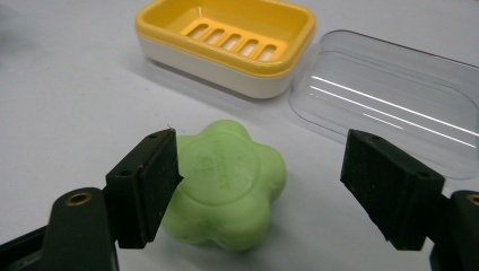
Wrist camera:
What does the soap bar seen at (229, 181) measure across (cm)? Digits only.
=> 4.5
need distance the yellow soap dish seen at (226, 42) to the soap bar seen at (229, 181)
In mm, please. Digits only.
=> 156
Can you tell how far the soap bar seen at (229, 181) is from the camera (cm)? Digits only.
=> 10.7
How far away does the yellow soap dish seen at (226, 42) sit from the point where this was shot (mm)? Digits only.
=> 223
